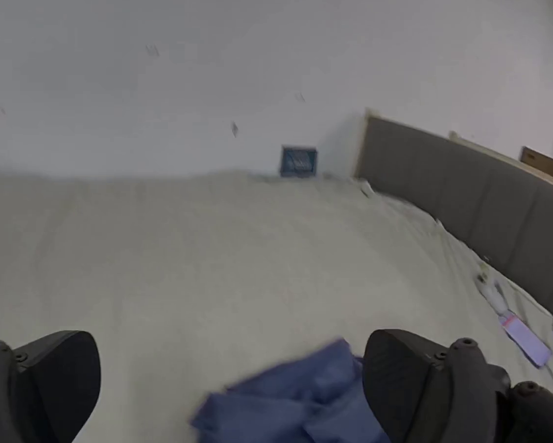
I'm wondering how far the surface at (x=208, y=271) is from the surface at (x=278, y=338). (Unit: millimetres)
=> My estimate is 199 mm.
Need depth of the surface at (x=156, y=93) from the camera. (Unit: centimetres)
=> Estimated at 88.3 cm.
